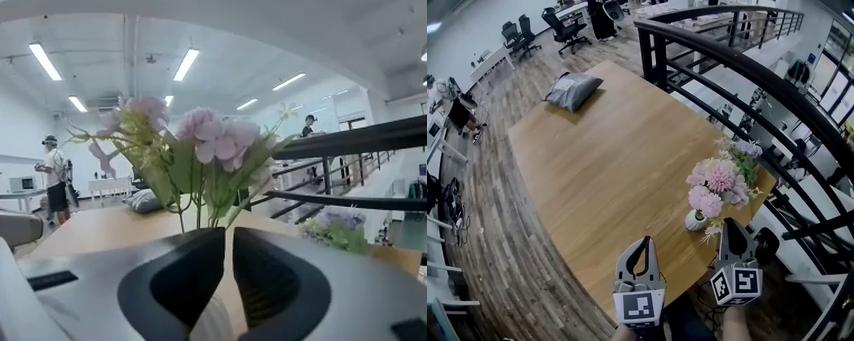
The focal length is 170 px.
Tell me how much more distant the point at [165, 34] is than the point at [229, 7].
about 1.48 meters
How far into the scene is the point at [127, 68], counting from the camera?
about 3.28 meters
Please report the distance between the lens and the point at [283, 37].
about 1.23 meters
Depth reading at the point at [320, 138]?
about 0.47 meters
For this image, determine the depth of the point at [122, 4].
about 0.73 meters
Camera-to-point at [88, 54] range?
about 2.39 meters
